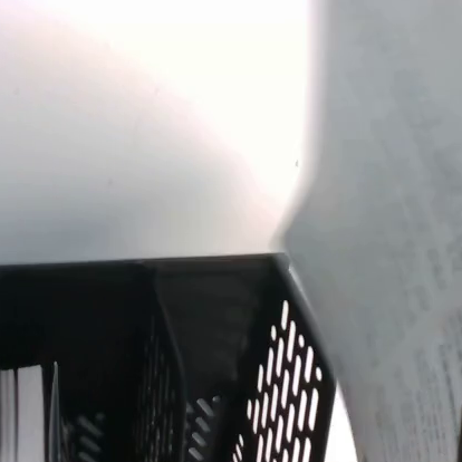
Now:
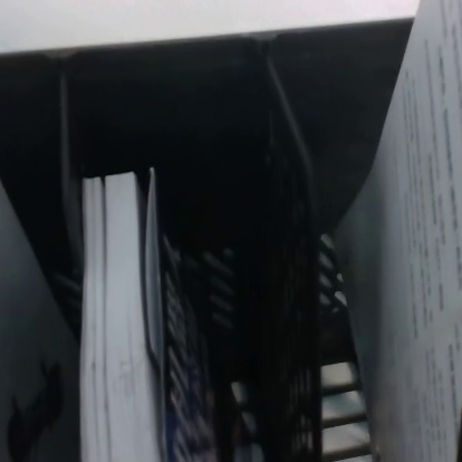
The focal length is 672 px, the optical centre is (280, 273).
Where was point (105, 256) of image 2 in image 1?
[16, 437]
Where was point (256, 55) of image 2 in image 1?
[145, 274]
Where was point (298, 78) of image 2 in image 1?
[176, 290]
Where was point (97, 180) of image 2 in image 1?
[11, 371]
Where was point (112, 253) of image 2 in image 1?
[22, 435]
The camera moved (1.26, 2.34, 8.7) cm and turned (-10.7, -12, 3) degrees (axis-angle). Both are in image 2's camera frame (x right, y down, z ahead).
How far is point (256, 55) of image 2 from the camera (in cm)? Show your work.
Same point in image 1: (145, 274)
Lens distortion: small
Corrected for the turn = (145, 274) rotated by (10.7, 12, -3) degrees = (284, 151)
Disparity in y = 151 - 55 = 96 px
Pixels from centre = 151 - 273 = -122 px
Depth = (focal length * move down - pixels from centre * move ahead) / disparity = (672 * 2.34 - (-122) * 8.7) / 96 = (1572.48 - (-1061.4)) / 96 = 2633.88 / 96 = 27.4 cm
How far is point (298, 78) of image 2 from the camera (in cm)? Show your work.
Same point in image 1: (176, 290)
Lens distortion: small
Corrected for the turn = (176, 290) rotated by (10.7, 12, -3) degrees = (315, 165)
Disparity in y = 165 - 78 = 87 px
Pixels from centre = 165 - 273 = -108 px
Depth = (focal length * move down - pixels from centre * move ahead) / disparity = (672 * 2.34 - (-108) * 8.7) / 87 = (1572.48 - (-939.6)) / 87 = 2512.08 / 87 = 28.9 cm
